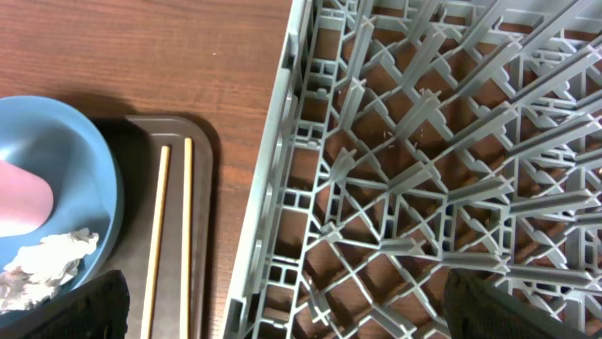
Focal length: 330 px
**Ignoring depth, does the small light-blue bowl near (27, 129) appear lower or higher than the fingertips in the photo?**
higher

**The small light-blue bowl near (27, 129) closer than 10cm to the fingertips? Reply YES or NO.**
NO

